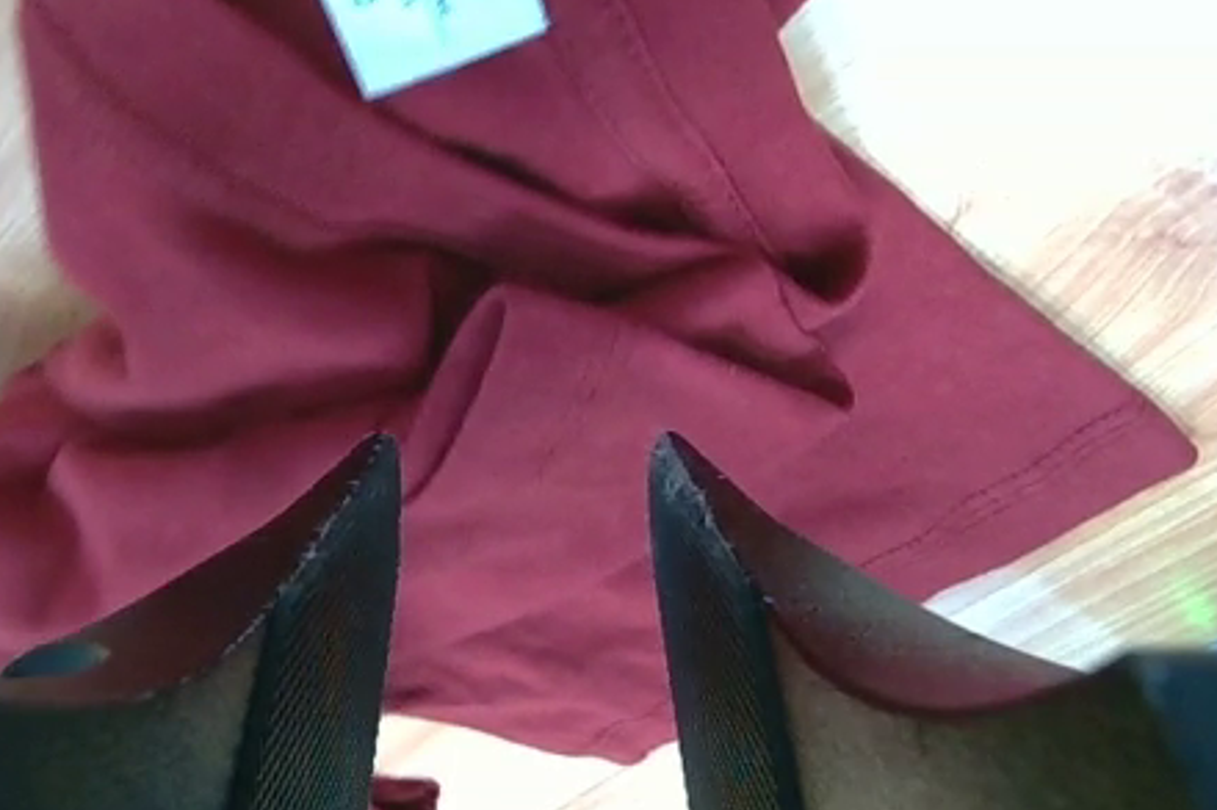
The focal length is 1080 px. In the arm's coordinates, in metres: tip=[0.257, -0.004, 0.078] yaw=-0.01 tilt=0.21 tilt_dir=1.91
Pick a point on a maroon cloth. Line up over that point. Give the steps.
Maroon cloth: pixel (590, 241)
Spot straight below the gripper: (534, 380)
Gap right in the image ≈ 0.008 m
Gap up in the image ≈ 0.013 m
Image right, in the arm's axes = (cos(yaw), sin(yaw)) = (cos(-0.01), sin(-0.01)) = (1.000, -0.010)
Image up, in the arm's axes = (-sin(yaw), cos(yaw)) = (0.010, 1.000)
Move = gap right × image right + gap up × image up = 0.008 × (1.000, -0.010) + 0.013 × (0.010, 1.000) = (0.008, 0.013) m
Target = tip + move = (0.257, -0.004) + (0.008, 0.013) = (0.265, 0.009) m
Length of the move = √(0.008² + 0.013²) = 0.015 m
Already lined up (within 0.02 m)? 0.015 < 0.02, so yes
